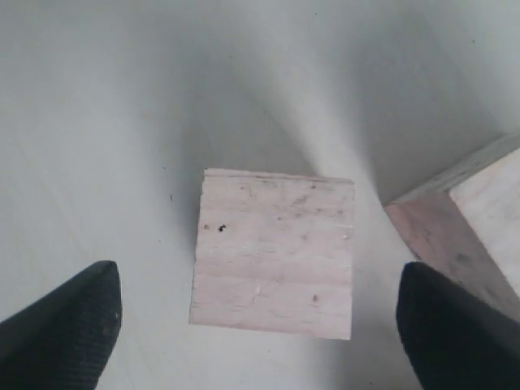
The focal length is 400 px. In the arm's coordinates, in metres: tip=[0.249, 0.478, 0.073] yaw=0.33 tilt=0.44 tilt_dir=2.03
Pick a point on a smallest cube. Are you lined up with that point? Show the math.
Smallest cube: at (273, 271)
Where the gripper would land: (260, 269)
Offset right in the picture ≈ 0.004 m
Offset up in the picture ≈ 0.000 m
Picture right, in the arm's axes = (cos(yaw), sin(yaw)) = (cos(0.33), sin(0.33)) = (0.946, 0.324)
Picture up, in the arm's axes = (-sin(yaw), cos(yaw)) = (-0.324, 0.946)
Move = offset right × picture right + offset up × picture up = 0.004 × (0.946, 0.324) + 0.000 × (-0.324, 0.946) = (0.004, 0.001) m
New position = tip + move = (0.249, 0.478) + (0.004, 0.001) = (0.253, 0.479) m
Distance to move = √(0.004² + 0.001²) = 0.004 m
Lined up (within 0.02 m)? 0.004 < 0.02, so yes
